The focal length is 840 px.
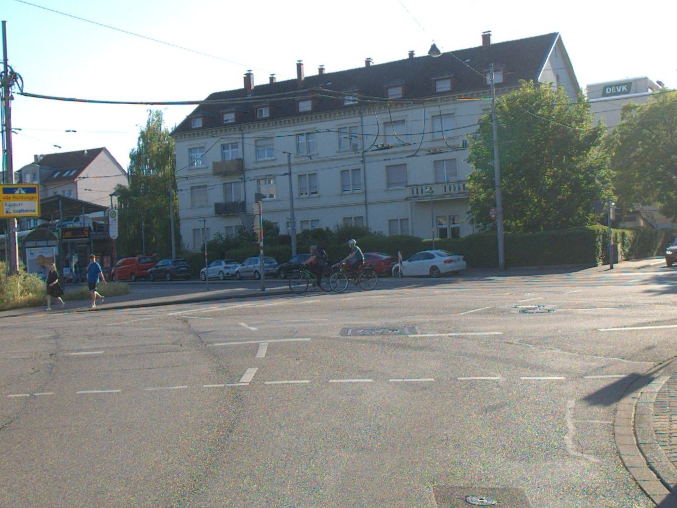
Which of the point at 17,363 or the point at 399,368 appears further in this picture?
the point at 17,363

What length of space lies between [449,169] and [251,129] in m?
19.8

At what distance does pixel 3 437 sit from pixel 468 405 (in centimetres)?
413

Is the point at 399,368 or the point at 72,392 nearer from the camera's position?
the point at 72,392

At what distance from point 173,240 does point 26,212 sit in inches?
1530

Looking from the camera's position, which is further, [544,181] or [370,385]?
[544,181]

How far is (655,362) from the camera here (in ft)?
32.8

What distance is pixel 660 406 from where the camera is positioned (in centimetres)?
751

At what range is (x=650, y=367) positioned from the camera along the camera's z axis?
9585 mm

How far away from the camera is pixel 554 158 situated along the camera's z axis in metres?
50.1

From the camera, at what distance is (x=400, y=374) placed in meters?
9.57

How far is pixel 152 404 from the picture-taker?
8452 millimetres

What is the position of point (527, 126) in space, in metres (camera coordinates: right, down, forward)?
(11.01, -7.10, 48.52)

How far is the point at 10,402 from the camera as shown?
8890mm

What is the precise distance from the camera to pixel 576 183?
1942 inches

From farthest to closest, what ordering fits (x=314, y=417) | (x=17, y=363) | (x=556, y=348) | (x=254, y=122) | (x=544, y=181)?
(x=254, y=122) → (x=544, y=181) → (x=17, y=363) → (x=556, y=348) → (x=314, y=417)

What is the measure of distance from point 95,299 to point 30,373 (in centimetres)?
2036

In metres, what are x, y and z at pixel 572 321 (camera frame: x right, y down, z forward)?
(4.07, 1.12, 14.54)

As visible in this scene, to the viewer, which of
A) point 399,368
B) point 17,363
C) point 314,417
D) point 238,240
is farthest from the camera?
point 238,240

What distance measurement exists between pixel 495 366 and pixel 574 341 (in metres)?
2.48

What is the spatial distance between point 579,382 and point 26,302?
89.7 ft

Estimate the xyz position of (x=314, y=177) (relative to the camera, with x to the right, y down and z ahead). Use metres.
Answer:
(-2.10, -6.52, 74.51)

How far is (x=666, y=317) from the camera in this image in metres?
14.4
